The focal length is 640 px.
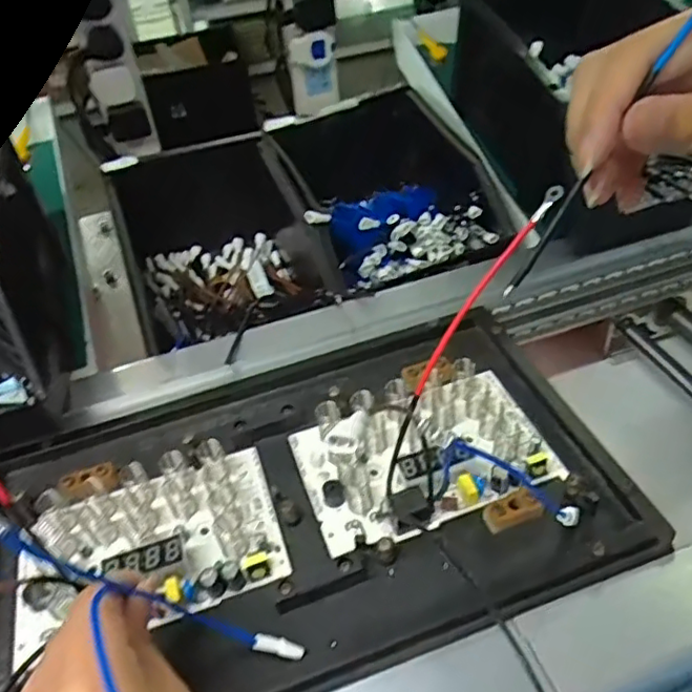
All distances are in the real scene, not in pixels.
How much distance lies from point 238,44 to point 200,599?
8.856 feet

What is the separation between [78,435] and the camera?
1.314 feet

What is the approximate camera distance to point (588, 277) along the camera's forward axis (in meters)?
0.47

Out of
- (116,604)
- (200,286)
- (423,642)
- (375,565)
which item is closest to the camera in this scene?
(116,604)

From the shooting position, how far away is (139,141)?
0.74 meters

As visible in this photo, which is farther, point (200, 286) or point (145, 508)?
point (200, 286)

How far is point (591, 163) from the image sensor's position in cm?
21.6

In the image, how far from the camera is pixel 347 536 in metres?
0.34

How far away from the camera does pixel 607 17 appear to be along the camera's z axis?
1.924 feet

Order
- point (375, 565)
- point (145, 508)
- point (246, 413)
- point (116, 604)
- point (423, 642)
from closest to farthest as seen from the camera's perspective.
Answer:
point (116, 604) → point (423, 642) → point (375, 565) → point (145, 508) → point (246, 413)

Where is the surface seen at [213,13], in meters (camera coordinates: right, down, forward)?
(-0.536, -1.348, 2.584)

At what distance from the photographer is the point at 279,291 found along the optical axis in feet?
1.96

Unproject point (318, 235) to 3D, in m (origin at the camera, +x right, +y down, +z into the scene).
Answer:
(-0.021, -0.086, 0.498)

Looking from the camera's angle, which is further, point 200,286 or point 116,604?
point 200,286

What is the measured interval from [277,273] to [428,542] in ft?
1.20

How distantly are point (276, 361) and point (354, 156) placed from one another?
30.6 cm

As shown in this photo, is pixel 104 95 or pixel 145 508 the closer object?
pixel 145 508

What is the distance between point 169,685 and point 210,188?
50.7 centimetres

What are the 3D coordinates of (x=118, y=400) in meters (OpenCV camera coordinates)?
(-0.148, 0.036, 0.416)

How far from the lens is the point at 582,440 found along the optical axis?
1.175 feet

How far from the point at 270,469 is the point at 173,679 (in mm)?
144

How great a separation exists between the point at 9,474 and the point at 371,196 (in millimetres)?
442

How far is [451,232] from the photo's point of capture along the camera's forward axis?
52.3 centimetres
